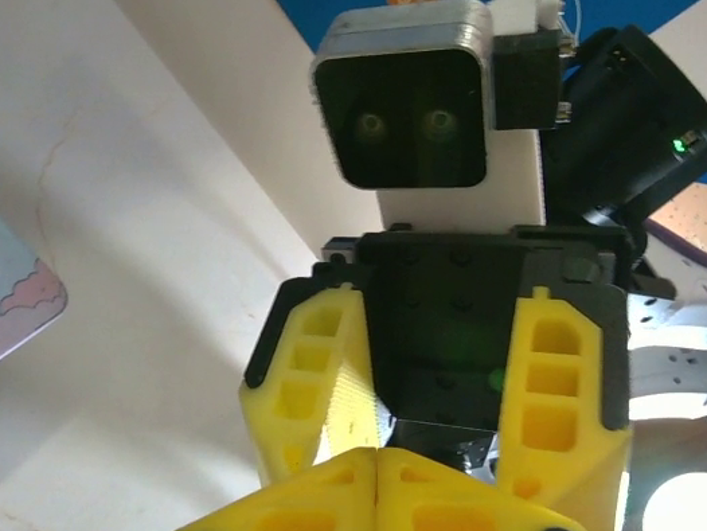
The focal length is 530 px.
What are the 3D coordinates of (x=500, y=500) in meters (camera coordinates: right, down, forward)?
(0.020, 0.032, 0.069)

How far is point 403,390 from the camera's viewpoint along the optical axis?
0.590 ft

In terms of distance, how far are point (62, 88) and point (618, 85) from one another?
17.04 inches

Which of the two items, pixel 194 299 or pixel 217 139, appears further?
pixel 217 139

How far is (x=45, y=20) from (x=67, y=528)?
42.8 centimetres

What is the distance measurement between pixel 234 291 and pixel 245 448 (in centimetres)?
14.9

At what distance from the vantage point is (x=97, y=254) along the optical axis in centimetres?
38.3

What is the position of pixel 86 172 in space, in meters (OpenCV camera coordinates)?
(-0.207, -0.072, 0.417)

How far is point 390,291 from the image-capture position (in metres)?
0.168

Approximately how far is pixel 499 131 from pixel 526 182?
0.77 inches

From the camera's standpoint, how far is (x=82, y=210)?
394 millimetres

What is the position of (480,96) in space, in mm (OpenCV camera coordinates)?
(30, -41, 127)

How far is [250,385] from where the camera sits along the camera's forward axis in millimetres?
133

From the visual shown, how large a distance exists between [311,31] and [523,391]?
607mm

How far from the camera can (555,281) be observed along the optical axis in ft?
0.444

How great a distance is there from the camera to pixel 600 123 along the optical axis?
0.647 ft

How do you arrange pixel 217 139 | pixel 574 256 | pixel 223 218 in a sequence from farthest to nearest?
pixel 217 139
pixel 223 218
pixel 574 256

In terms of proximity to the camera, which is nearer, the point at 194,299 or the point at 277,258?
the point at 194,299

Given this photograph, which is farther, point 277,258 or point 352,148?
point 277,258

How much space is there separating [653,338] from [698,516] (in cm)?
37.5

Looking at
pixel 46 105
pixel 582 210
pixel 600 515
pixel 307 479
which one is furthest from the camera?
pixel 46 105

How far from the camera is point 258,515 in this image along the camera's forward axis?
68 mm

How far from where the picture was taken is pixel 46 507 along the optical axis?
10.53 inches
